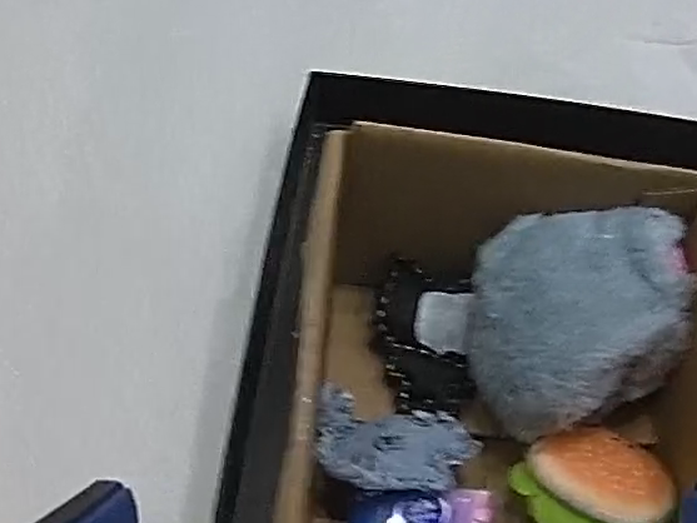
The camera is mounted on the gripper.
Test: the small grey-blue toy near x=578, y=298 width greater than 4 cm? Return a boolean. True
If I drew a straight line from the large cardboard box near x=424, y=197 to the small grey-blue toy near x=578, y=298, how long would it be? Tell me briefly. Just about 7.0 cm.
